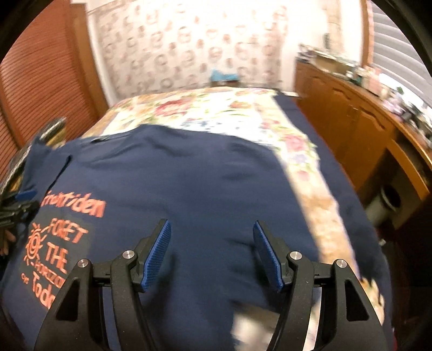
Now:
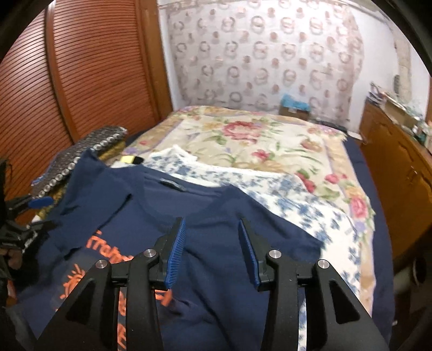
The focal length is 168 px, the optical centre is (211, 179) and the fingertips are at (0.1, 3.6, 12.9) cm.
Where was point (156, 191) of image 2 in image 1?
[89, 147]
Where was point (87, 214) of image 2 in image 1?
[41, 186]
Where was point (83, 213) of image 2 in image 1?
[38, 187]
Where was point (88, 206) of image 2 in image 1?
[42, 181]
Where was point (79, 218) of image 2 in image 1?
[35, 190]
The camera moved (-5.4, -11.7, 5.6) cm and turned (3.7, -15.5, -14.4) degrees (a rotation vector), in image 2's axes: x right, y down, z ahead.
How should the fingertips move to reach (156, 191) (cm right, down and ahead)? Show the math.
Same point in image 1: (89, 147)
Lens distortion: too large to triangulate
Depth by eye ≈ 27.9 cm
Right of the camera ≈ -9.6 cm
Down from the camera ≈ 2.2 cm
Offset = (right, down, depth) − fingertips = (-9.6, 2.2, 27.9) − (0.1, 3.6, 12.9) = (-9.7, -1.4, 15.0) cm
Between the fingers? no
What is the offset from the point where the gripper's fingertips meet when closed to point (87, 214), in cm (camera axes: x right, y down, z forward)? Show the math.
Same point in image 1: (41, 186)
Lens distortion: too large to triangulate
Depth by eye ≈ 23.9 cm
Right of the camera ≈ -22.8 cm
Down from the camera ≈ 6.5 cm
Offset = (right, down, depth) − fingertips = (-22.8, 6.5, 23.9) − (0.1, 3.6, 12.9) = (-22.9, 2.9, 11.0) cm
Between the fingers? no
